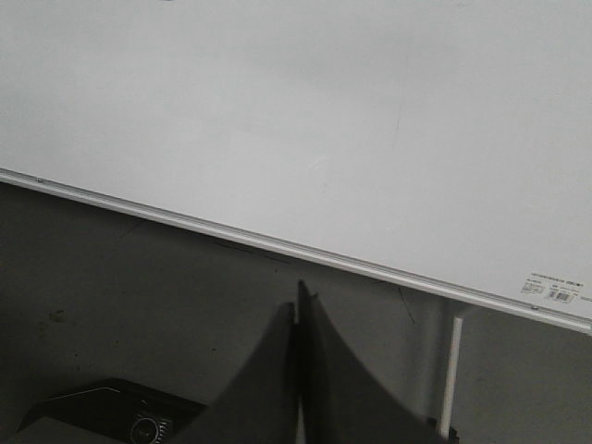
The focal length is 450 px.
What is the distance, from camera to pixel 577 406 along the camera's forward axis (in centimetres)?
101.6

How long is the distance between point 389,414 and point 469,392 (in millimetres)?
1103

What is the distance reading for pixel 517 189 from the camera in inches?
14.91

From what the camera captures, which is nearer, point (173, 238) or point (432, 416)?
point (432, 416)

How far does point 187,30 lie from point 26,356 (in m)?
0.99

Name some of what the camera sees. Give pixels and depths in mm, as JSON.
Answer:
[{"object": "dark table", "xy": [140, 296], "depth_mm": 1118}, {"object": "whiteboard", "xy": [305, 121], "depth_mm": 388}, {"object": "white rod", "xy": [450, 375], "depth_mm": 945}]

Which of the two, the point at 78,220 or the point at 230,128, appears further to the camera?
the point at 78,220

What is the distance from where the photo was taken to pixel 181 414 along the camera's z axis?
90.6 cm

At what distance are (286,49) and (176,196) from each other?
0.633 ft

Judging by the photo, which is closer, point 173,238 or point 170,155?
point 170,155

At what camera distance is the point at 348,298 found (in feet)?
3.67

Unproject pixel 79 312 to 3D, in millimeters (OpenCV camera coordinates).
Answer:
(-513, 241, 1100)

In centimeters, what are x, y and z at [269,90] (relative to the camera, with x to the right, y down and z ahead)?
(-2.0, -10.1, 38.0)

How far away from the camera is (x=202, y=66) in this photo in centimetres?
38.2

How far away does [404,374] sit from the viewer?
105.2 centimetres

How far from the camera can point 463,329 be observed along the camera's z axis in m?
1.07

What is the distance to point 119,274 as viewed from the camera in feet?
3.74

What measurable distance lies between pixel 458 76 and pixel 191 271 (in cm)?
92.3
